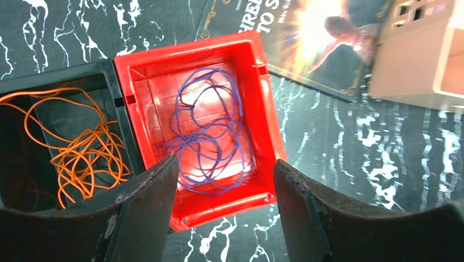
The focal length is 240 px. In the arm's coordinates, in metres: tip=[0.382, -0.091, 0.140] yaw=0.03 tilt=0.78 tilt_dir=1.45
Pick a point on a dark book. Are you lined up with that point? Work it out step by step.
Dark book: at (319, 33)
Going straight down, the gripper lands at: (209, 136)
Error right in the picture ≈ 0.131 m
Error up in the picture ≈ 0.120 m
Picture right, in the arm's axes = (cos(yaw), sin(yaw)) = (cos(0.03), sin(0.03)) = (1.000, 0.030)
Picture up, in the arm's axes = (-sin(yaw), cos(yaw)) = (-0.030, 1.000)
Move = error right * picture right + error up * picture up = 0.131 * (1.000, 0.030) + 0.120 * (-0.030, 1.000) = (0.127, 0.124) m
Goal = tip + move = (0.382, -0.091) + (0.127, 0.124) = (0.509, 0.033) m
Distance to move = sqrt(0.127^2 + 0.124^2) = 0.177 m
Lined up (within 0.02 m)? 0.177 >= 0.02, so no
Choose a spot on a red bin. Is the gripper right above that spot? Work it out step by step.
Red bin: at (239, 61)
Going straight down, the gripper lands at: (209, 136)
Error right in the picture ≈ 0.029 m
Error up in the picture ≈ 0.080 m
Picture right, in the arm's axes = (cos(yaw), sin(yaw)) = (cos(0.03), sin(0.03)) = (1.000, 0.030)
Picture up, in the arm's axes = (-sin(yaw), cos(yaw)) = (-0.030, 1.000)
Move = error right * picture right + error up * picture up = 0.029 * (1.000, 0.030) + 0.080 * (-0.030, 1.000) = (0.027, 0.081) m
Goal = tip + move = (0.382, -0.091) + (0.027, 0.081) = (0.409, -0.010) m
Distance to move = sqrt(0.027^2 + 0.081^2) = 0.085 m
Lined up (within 0.02 m)? 0.085 >= 0.02, so no
